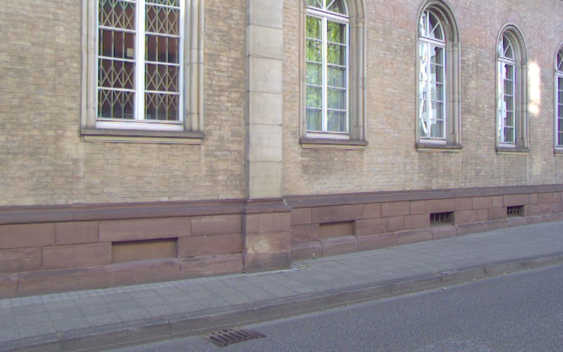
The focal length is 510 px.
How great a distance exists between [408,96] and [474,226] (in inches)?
130

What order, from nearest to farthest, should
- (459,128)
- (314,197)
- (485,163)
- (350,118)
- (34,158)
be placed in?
1. (34,158)
2. (314,197)
3. (350,118)
4. (459,128)
5. (485,163)

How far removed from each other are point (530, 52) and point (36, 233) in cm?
1218

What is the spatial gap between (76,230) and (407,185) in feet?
20.6

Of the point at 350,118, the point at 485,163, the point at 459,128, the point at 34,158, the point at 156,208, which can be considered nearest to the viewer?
the point at 34,158

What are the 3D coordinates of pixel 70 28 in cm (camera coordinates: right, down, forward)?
(-245, -165, 568)

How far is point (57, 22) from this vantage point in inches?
219

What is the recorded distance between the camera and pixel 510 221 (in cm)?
1212

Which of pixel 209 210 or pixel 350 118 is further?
pixel 350 118

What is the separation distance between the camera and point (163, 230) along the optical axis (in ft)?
20.5

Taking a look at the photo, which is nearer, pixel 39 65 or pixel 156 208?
pixel 39 65

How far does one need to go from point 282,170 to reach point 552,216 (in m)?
9.18

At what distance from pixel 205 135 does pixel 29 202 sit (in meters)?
2.28

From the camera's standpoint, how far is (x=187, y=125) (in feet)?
21.4

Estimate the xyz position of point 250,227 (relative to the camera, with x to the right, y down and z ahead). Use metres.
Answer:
(-0.43, 0.66, 6.82)

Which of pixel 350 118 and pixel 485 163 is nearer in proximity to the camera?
pixel 350 118

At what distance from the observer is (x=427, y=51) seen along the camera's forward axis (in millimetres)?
11042

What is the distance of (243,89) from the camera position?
6.89 meters

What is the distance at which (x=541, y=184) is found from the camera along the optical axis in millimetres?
13422

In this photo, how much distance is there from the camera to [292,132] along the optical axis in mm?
7807

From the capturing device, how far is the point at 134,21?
248 inches

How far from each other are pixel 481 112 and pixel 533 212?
3.16 meters

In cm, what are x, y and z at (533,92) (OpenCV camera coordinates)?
(631, -203, 1308)
